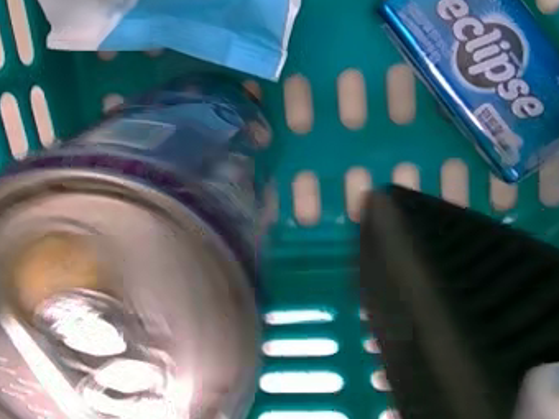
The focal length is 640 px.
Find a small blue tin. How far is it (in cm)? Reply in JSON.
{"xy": [462, 28], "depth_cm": 20.8}
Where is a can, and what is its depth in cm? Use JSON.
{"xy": [91, 327], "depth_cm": 10.3}
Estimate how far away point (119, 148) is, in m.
0.108
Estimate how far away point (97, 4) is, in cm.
20.6
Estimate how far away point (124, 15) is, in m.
0.209
